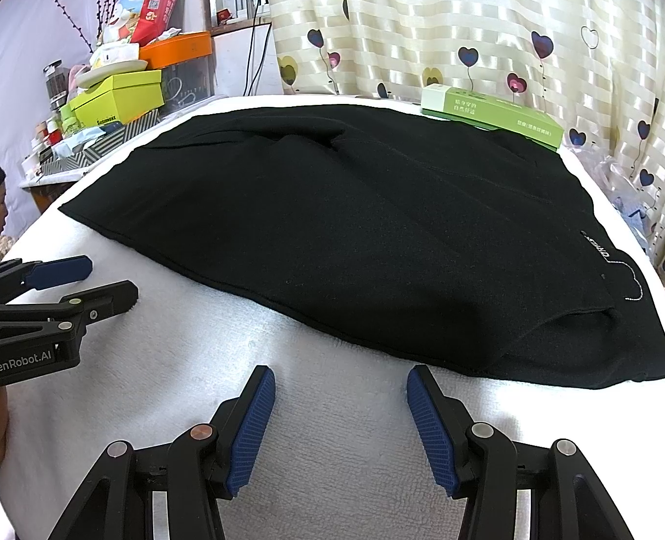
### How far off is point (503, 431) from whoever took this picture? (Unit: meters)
~0.097 m

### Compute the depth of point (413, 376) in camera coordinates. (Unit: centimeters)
~10.7 cm

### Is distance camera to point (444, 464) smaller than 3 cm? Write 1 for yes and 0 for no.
0

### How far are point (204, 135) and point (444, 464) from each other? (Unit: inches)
~15.8 in

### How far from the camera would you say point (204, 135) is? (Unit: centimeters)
~33.4 cm

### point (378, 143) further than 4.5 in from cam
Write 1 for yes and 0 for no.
1

